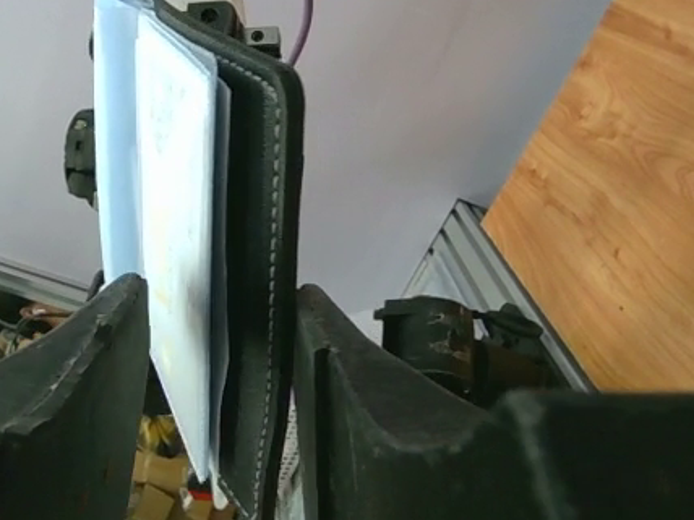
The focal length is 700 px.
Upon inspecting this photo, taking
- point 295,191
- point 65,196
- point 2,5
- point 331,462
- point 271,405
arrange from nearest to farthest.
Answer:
point 331,462, point 295,191, point 271,405, point 2,5, point 65,196

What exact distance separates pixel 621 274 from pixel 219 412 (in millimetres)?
506

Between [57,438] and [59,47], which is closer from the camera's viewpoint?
[57,438]

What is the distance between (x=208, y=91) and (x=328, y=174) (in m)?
0.732

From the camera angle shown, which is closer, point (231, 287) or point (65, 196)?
point (231, 287)

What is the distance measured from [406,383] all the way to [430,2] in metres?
0.733

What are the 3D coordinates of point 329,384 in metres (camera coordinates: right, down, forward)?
(-0.003, 0.015, 0.089)

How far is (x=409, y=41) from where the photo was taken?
77.5cm

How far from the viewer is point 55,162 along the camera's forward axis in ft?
2.587

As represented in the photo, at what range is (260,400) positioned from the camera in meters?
0.139

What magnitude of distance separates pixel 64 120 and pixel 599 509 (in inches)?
32.39

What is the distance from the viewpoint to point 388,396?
0.278 feet

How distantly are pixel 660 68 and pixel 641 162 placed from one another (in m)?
0.086

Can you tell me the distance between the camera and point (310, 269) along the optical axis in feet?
2.994

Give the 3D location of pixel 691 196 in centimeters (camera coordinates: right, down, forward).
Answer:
(25.1, -4.8, 55.2)

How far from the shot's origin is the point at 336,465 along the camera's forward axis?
7.2cm

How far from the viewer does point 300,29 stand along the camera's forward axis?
75.1cm

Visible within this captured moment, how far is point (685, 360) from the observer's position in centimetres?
51.4

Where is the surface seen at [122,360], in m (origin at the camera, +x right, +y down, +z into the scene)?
(-0.039, 0.017, 0.118)

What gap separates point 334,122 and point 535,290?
0.967 ft

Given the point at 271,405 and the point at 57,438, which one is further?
the point at 271,405

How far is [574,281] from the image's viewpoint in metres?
0.643

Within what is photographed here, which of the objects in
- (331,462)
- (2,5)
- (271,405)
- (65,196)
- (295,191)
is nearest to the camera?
(331,462)
